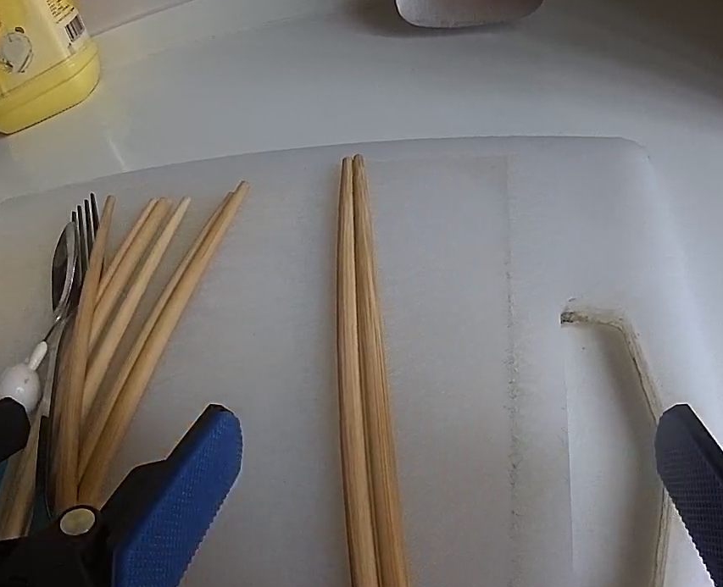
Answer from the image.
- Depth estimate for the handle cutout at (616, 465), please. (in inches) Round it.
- approx. 5 inches
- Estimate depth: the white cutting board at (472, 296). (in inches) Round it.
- approx. 6 inches
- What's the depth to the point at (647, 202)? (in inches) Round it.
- approx. 7 inches
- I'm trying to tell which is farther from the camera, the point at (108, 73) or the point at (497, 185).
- the point at (108, 73)
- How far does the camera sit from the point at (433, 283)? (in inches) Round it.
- approx. 7 inches
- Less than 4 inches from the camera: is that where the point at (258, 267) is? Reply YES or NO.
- NO
